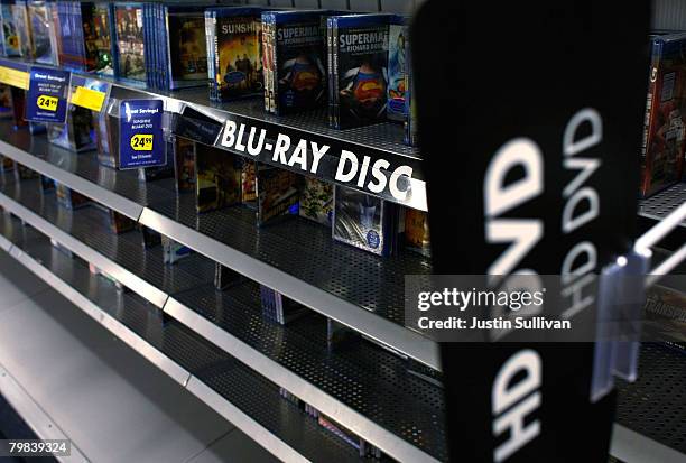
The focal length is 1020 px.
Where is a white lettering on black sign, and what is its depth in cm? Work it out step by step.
Pixel: (314, 155)
Endpoints: (224, 132), (408, 184)
Apparent size = √((408 - 224)² + (184 - 132)²) = 191 px
Real size ≈ 28.2 cm
Depth = focal length · real size / apparent size = 1020 · 28.2 / 191 = 150.6 cm
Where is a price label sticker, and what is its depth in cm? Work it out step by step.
Pixel: (141, 133)
Endpoints: (140, 100), (140, 167)
Apparent size = 167 - 100 = 67 px
Real size ≈ 12.0 cm
Depth = focal length · real size / apparent size = 1020 · 12.0 / 67 = 182.7 cm
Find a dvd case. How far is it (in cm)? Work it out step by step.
Pixel: (359, 68)
Endpoints: (357, 126), (362, 15)
Apparent size = √((362 - 357)² + (126 - 15)²) = 111 px
Real size ≈ 16.9 cm
Depth = focal length · real size / apparent size = 1020 · 16.9 / 111 = 155.3 cm
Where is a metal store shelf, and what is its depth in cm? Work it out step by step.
Pixel: (304, 268)
Endpoints: (154, 203), (436, 346)
Apparent size = √((436 - 154)² + (346 - 203)²) = 316 px
Real size ≈ 52.2 cm
Depth = focal length · real size / apparent size = 1020 · 52.2 / 316 = 168.5 cm
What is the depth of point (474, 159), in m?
0.896
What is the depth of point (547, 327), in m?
0.963
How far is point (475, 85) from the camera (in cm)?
88.9
